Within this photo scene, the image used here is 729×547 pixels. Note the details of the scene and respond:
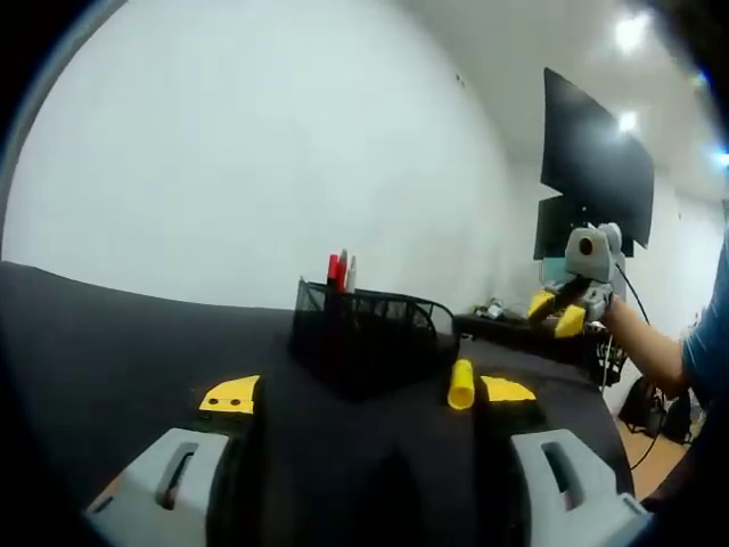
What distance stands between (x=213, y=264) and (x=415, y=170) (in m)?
0.787

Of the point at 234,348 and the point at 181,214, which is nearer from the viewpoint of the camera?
the point at 234,348

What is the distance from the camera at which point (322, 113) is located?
57.7cm

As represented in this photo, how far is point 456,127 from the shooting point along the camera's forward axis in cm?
109.6

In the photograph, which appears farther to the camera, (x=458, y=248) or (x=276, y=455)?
(x=458, y=248)

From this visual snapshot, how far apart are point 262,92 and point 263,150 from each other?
17.1 cm

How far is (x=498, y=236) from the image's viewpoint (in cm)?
164.7

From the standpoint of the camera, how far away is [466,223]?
1.240 meters

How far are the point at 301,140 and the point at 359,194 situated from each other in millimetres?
246

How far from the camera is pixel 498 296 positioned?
70.99 inches

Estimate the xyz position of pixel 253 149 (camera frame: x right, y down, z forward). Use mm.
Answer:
(-274, -293, 468)

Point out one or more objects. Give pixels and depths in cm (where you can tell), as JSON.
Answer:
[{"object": "dark table", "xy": [103, 342]}, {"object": "yellow glue stick", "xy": [463, 383], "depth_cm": 23.0}]

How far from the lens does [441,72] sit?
38.67 inches

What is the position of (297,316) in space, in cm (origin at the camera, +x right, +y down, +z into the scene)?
(-9.5, 5.6, 30.8)

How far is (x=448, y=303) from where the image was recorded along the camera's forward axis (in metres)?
1.197

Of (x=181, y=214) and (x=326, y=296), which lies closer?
(x=326, y=296)

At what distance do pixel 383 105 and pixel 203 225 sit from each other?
28.50 inches

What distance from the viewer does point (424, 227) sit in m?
0.964
